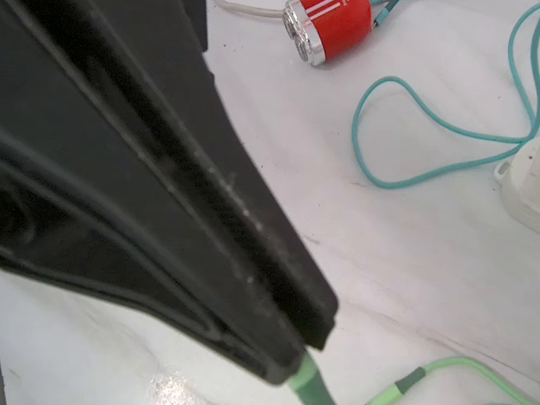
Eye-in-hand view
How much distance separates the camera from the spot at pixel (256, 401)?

Around 9.9 in.

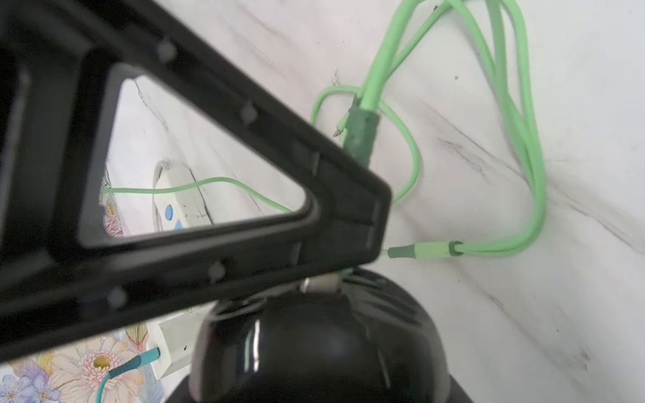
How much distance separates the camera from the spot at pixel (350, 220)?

Around 2.9 in.

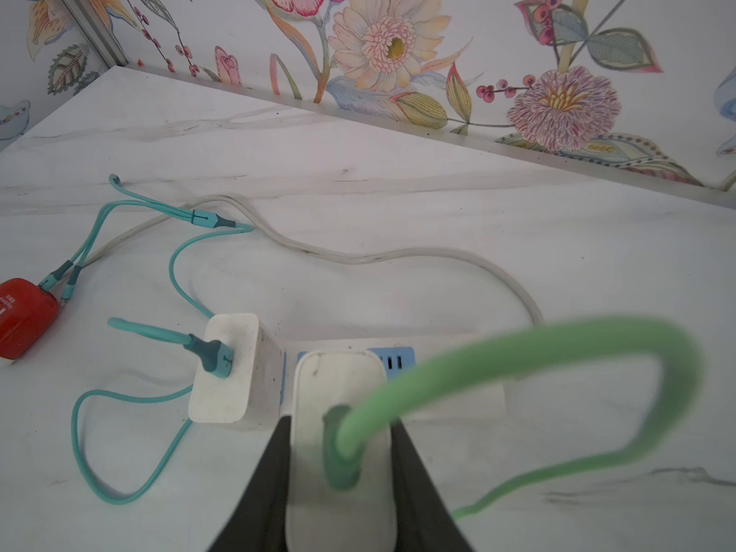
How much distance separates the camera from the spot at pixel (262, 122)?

Around 15.2 in.

